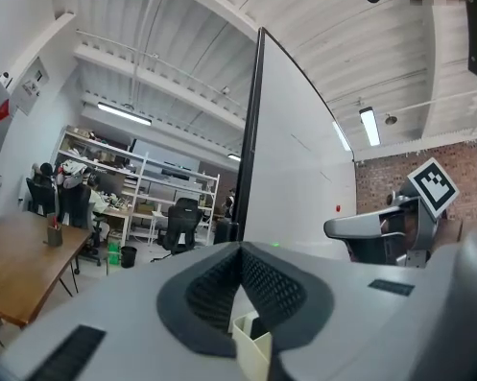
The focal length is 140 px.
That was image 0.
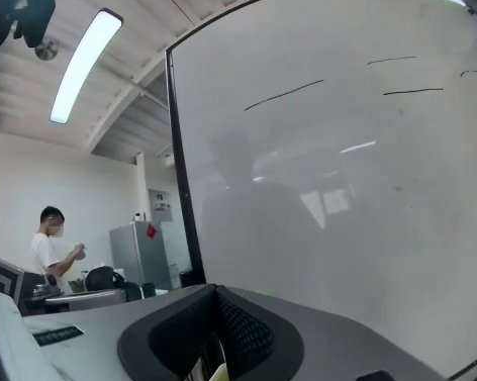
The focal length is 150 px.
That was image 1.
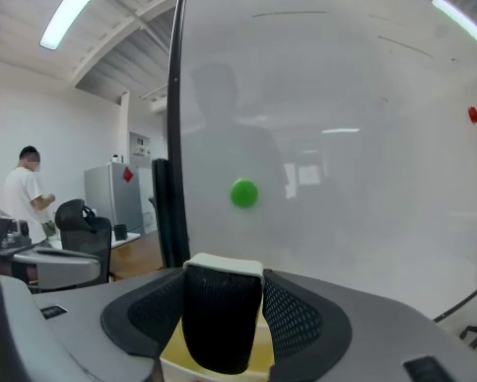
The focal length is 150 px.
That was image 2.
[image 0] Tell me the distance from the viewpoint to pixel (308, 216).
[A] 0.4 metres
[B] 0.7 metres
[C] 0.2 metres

[A]

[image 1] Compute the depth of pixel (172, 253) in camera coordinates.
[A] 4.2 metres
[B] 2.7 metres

[B]

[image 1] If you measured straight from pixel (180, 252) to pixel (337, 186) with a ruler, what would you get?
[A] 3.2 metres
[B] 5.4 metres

[A]

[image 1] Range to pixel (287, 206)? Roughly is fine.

0.2 metres.

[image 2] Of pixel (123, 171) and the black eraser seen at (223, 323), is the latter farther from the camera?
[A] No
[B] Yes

[A]

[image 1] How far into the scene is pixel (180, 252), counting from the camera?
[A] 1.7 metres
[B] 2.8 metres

[B]

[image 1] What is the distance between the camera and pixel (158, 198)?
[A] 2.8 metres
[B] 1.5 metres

[A]

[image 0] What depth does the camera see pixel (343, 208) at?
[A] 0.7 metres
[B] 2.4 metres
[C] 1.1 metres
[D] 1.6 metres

[A]

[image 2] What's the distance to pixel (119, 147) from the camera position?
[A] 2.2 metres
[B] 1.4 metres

[A]

